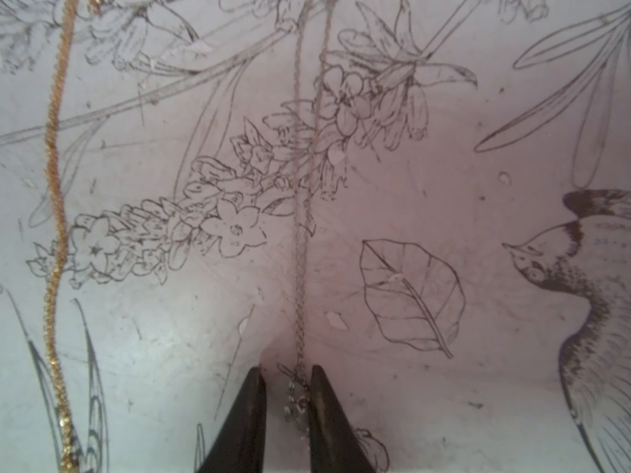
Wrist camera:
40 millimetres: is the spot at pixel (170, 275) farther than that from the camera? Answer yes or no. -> Yes
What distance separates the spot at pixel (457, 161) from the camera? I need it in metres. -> The camera is 0.100 metres from the spot at pixel (457, 161).
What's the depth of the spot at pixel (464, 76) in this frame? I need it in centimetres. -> I'd estimate 9.9 centimetres.
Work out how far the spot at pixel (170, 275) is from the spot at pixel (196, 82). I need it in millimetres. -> Close to 65 millimetres.
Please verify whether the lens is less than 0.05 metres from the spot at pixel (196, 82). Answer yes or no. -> No
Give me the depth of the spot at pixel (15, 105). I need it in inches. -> About 3.2 inches.
